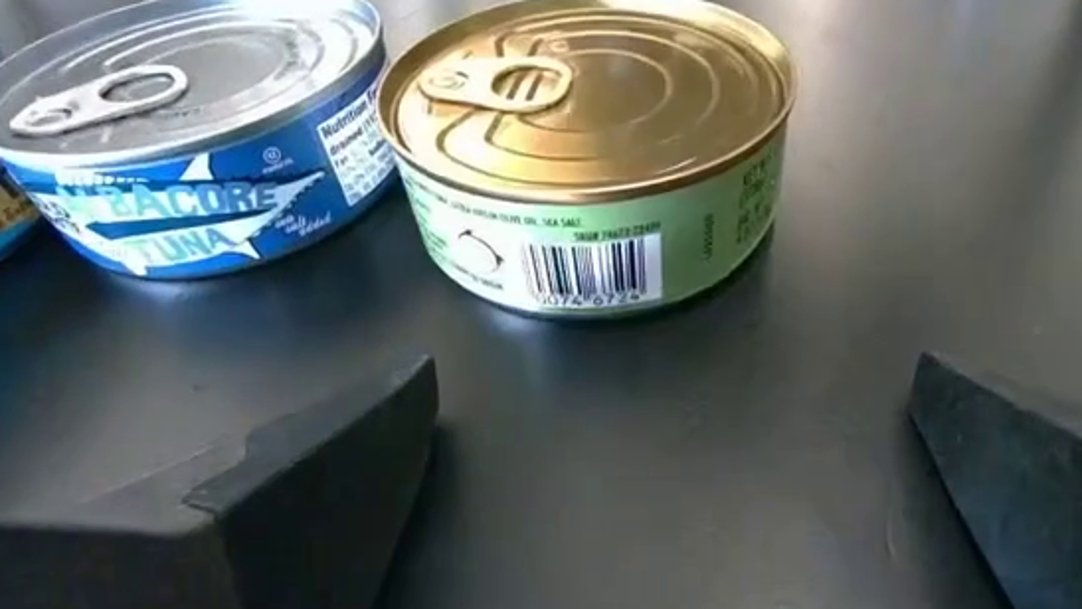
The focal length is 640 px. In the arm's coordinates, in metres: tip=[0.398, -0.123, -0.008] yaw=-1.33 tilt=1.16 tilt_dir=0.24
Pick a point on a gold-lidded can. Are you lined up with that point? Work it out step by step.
Gold-lidded can: pixel (584, 111)
Going straight down, the gripper lands at: (679, 406)
Offset right in the image ≈ -0.017 m
Offset up in the image ≈ 0.044 m
Image right, in the arm's axes = (cos(yaw), sin(yaw)) = (cos(-1.33), sin(-1.33)) = (0.238, -0.971)
Image up, in the arm's axes = (-sin(yaw), cos(yaw)) = (0.971, 0.238)
Move = offset right × image right + offset up × image up = -0.017 × (0.238, -0.971) + 0.044 × (0.971, 0.238) = (0.039, 0.027) m
New position = tip + move = (0.398, -0.123) + (0.039, 0.027) = (0.437, -0.096) m
Length of the move = √(0.039² + 0.027²) = 0.047 m
Lined up (within 0.02 m)? 0.047 ≥ 0.02, so no
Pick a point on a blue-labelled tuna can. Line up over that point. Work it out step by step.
Blue-labelled tuna can: pixel (184, 135)
Going straight down, the gripper lands at: (679, 406)
Offset right in the image ≈ -0.098 m
Offset up in the image ≈ 0.045 m
Image right, in the arm's axes = (cos(yaw), sin(yaw)) = (cos(-1.33), sin(-1.33)) = (0.238, -0.971)
Image up, in the arm's axes = (-sin(yaw), cos(yaw)) = (0.971, 0.238)
Move = offset right × image right + offset up × image up = -0.098 × (0.238, -0.971) + 0.045 × (0.971, 0.238) = (0.020, 0.106) m
New position = tip + move = (0.398, -0.123) + (0.020, 0.106) = (0.418, -0.017) m
Length of the move = √(0.020² + 0.106²) = 0.108 m
Already lined up (within 0.02 m)? 0.108 ≥ 0.02, so no
